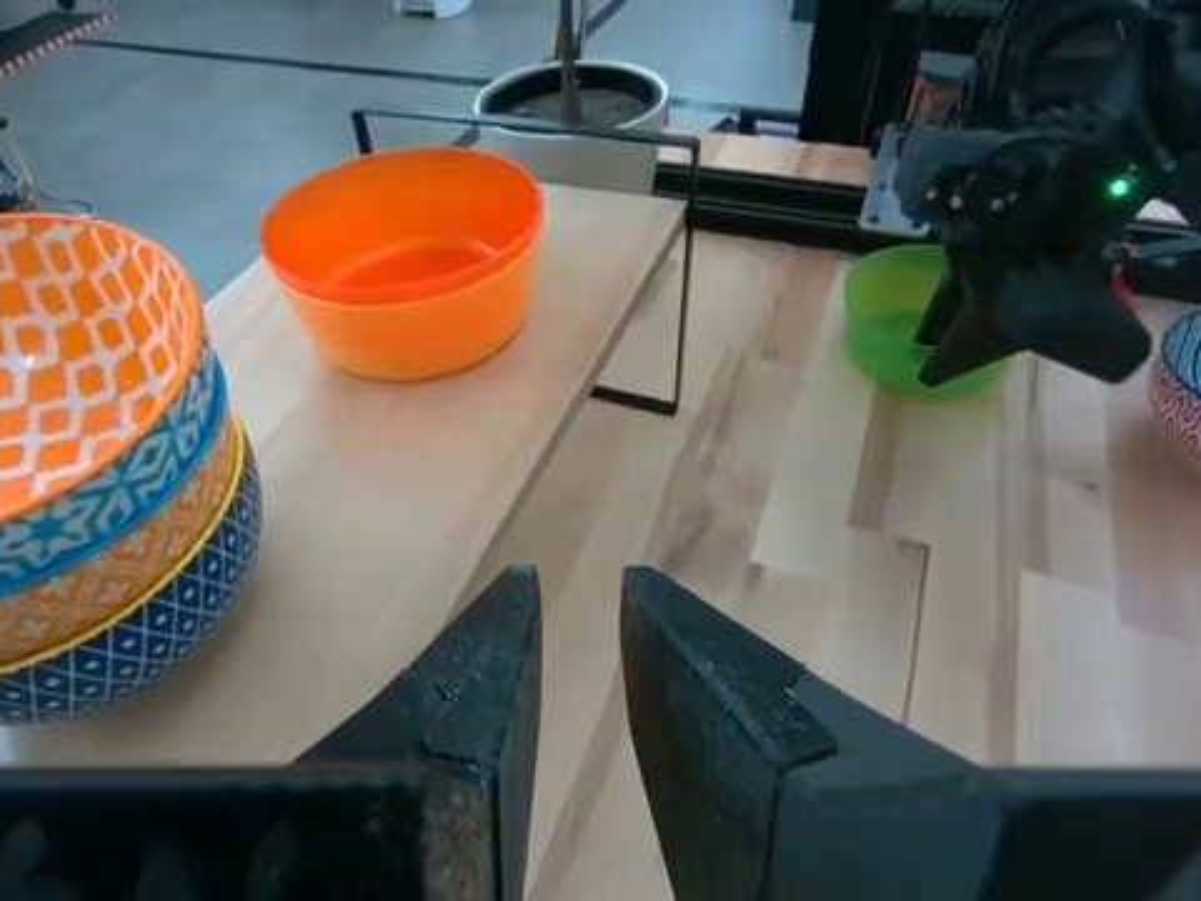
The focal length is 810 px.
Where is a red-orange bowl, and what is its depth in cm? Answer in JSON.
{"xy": [406, 251], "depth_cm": 38.9}
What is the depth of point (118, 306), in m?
0.240
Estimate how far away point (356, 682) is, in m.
0.243
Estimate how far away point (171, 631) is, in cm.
21.0
